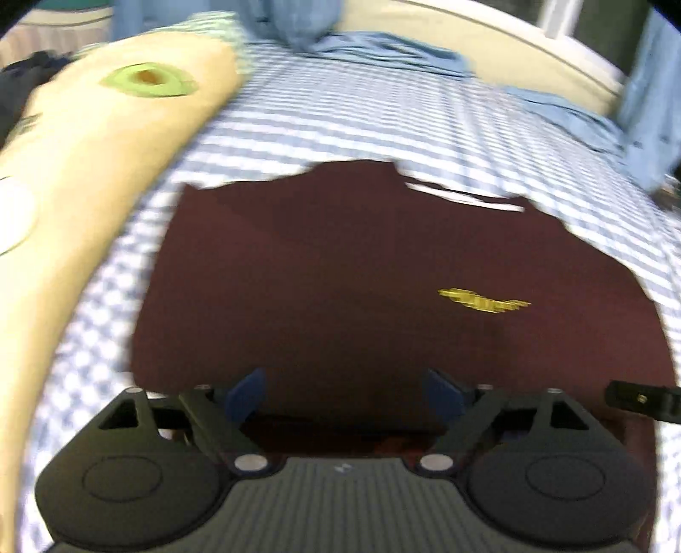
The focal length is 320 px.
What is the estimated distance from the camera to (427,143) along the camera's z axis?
18.19 inches

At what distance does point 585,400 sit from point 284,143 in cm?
48.4

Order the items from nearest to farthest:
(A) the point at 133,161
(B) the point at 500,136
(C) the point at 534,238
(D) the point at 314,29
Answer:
(A) the point at 133,161, (C) the point at 534,238, (B) the point at 500,136, (D) the point at 314,29

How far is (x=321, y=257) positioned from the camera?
28.7 centimetres

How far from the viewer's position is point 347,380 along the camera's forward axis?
0.715 feet

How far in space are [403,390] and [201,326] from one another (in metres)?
0.154

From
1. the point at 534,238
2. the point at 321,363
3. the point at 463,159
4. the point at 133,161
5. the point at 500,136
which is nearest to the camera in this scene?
the point at 321,363

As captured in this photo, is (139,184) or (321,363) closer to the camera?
(321,363)

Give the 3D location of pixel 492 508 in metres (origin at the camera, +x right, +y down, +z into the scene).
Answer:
(0.026, 0.038, 0.042)

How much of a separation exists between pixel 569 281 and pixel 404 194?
0.233 metres

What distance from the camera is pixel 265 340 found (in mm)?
223

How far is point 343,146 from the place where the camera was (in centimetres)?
42.0

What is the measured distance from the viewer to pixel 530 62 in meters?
0.765

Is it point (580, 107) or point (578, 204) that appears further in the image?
point (580, 107)

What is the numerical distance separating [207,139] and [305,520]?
0.499 meters

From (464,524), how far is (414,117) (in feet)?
2.051

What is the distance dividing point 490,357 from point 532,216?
256 mm

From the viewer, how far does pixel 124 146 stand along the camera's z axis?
27.0cm

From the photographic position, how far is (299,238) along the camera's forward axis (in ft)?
0.973

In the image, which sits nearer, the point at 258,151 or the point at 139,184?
the point at 139,184

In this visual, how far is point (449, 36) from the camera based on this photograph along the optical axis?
30.64 inches

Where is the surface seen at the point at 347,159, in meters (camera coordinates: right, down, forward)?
(0.003, -0.182, 0.398)

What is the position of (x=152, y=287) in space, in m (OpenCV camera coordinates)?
(-0.156, -0.006, 0.222)
